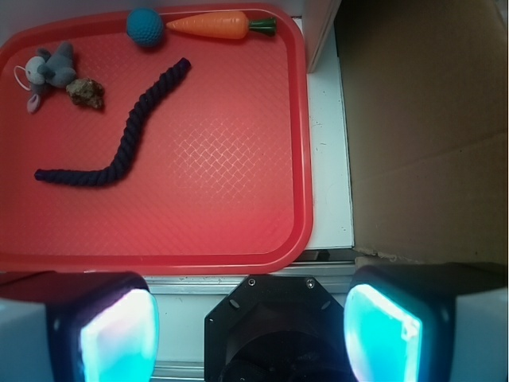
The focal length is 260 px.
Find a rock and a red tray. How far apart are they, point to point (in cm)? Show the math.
Rock: at (84, 92), depth ≈ 27.6 cm
Red tray: at (238, 247), depth ≈ 28.1 cm
Offset across the image ≈ 23.8 cm
Depth offset = 28.1 - 27.6 = 0.5 cm
Straight-line distance = sqrt(offset across the image^2 + depth offset^2) = sqrt(23.8^2 + 0.5^2) = 23.8 cm
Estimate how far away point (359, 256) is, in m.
0.274
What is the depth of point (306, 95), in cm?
28.9
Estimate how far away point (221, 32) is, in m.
0.292
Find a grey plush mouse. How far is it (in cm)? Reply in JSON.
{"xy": [49, 69], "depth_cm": 27.8}
